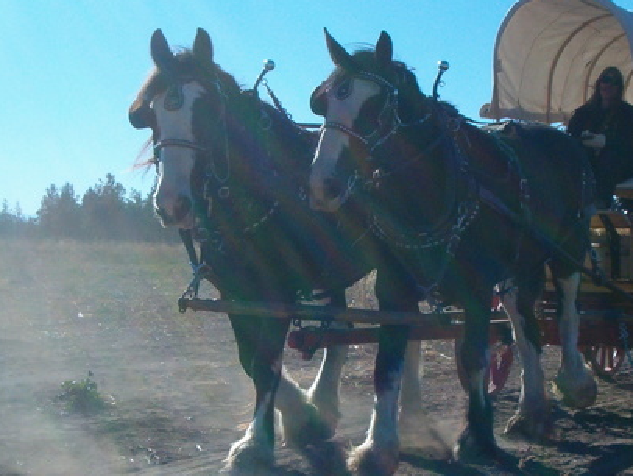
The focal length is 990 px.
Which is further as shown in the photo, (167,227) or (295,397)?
(295,397)

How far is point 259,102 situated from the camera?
5924 millimetres

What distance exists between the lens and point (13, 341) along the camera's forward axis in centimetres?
1236

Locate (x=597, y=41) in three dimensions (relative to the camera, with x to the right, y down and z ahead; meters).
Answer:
(2.63, -1.84, 9.20)

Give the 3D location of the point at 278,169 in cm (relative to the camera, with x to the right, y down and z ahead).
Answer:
(-22, -40, 588)

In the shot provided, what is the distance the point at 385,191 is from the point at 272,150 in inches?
35.8

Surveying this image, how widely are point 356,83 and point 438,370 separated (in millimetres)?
5885

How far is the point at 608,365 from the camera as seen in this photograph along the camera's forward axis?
973cm

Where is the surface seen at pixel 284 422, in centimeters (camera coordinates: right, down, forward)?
(-20, 118, 633)

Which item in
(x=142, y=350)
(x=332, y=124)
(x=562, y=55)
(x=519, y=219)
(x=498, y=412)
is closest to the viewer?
(x=332, y=124)

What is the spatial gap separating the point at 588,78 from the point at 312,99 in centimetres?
500

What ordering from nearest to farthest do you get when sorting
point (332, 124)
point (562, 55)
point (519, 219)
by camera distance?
point (332, 124)
point (519, 219)
point (562, 55)

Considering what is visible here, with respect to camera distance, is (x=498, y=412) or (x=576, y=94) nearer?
(x=498, y=412)

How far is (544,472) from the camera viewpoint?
5.56 meters

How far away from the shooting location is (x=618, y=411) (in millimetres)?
7767

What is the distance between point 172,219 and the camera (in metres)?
5.08

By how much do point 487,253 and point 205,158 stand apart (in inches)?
67.6

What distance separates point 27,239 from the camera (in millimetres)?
37960

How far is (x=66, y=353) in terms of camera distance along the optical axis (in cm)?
1160

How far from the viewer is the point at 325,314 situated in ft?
18.6

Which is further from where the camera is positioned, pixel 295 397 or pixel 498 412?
pixel 498 412

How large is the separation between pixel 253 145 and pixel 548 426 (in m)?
2.78

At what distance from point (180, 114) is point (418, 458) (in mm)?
2547
